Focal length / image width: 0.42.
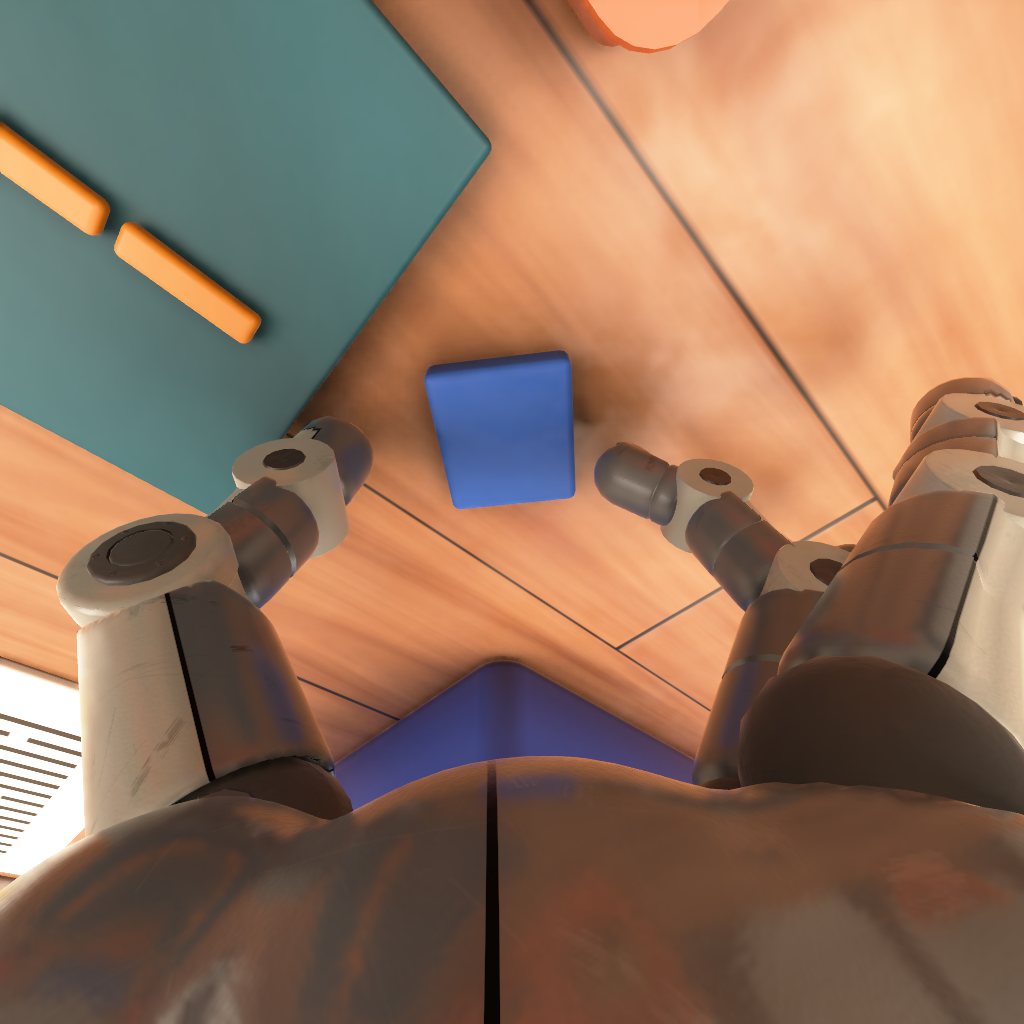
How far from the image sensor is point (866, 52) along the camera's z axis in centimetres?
11.2

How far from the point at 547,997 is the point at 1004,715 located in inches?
2.04

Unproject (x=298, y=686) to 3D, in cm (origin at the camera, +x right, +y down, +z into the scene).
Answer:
(-3.8, 3.1, 8.2)

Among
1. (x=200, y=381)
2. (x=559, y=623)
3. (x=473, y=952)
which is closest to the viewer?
(x=473, y=952)

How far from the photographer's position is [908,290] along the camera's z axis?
0.145 metres

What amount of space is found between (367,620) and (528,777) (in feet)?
0.706

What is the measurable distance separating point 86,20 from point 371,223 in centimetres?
6.5

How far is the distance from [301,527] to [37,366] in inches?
4.26

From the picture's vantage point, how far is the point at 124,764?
0.201 ft

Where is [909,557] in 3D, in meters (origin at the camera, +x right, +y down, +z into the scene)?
(0.053, 0.006, 0.061)

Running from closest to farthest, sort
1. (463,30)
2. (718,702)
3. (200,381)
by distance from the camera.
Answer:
(718,702), (463,30), (200,381)

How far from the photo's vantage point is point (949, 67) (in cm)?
11.4

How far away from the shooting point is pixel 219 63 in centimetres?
10.2

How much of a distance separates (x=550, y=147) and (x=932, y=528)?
4.87 inches

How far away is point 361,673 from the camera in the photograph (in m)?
0.263

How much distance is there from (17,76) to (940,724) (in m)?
0.199

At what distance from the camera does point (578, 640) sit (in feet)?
0.815

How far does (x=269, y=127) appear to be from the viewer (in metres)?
0.109

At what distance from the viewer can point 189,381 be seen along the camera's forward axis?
146 mm

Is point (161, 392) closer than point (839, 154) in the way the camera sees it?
No

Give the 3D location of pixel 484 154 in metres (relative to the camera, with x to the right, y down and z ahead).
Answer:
(-0.007, -0.088, 0.113)

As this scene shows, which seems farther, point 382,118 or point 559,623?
point 559,623

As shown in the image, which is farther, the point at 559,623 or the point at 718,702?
the point at 559,623
